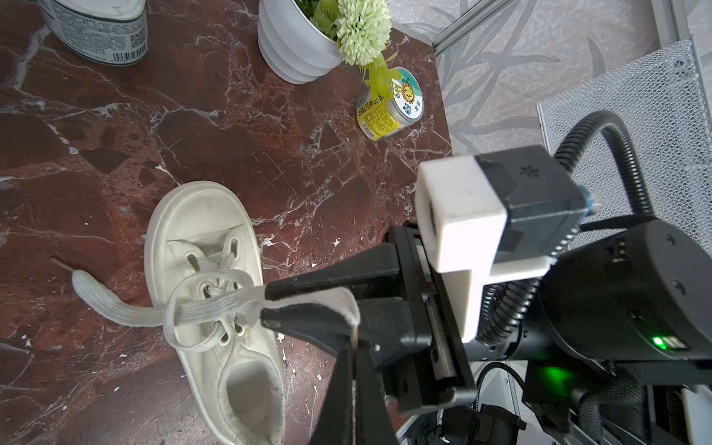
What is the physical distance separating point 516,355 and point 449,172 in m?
0.145

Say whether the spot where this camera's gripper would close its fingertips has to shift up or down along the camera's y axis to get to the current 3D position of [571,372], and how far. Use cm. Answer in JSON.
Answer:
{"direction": "down", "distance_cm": 4.2}

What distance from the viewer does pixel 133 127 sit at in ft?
0.827

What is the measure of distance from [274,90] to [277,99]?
0.013 meters

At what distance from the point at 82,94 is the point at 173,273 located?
179mm

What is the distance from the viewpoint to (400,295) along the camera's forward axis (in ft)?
0.473

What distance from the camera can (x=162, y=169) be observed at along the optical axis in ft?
0.863

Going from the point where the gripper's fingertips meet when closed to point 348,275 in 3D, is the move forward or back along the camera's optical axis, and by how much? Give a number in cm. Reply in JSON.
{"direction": "forward", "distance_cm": 4.9}

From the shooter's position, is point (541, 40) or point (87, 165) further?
point (541, 40)

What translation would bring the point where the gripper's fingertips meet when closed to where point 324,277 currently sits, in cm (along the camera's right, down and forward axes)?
(-1.7, -2.1, 4.9)

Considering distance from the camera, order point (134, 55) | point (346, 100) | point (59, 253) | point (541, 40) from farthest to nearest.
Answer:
point (541, 40) > point (346, 100) > point (134, 55) > point (59, 253)

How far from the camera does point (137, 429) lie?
227 mm

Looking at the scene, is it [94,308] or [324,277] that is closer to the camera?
[324,277]

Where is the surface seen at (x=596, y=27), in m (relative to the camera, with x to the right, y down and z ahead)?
(0.460, -0.345, 0.476)

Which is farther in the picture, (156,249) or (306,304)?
(156,249)

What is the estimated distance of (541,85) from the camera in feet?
1.802

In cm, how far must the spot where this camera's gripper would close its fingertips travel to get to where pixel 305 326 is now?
5.0

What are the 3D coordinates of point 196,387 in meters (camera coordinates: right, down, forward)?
(-0.140, 0.138, 0.222)

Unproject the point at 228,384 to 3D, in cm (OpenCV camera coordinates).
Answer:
(-10.8, 13.1, 21.4)

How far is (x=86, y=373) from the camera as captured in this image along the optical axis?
8.39 inches

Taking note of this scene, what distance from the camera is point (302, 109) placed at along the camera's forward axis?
1.244ft

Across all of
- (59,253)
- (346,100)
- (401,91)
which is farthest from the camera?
(346,100)

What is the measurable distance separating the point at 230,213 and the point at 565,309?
270 mm

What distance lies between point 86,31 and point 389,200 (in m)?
0.408

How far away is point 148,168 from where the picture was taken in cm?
25.6

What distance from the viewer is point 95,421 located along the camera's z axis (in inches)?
8.38

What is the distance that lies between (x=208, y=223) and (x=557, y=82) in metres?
0.697
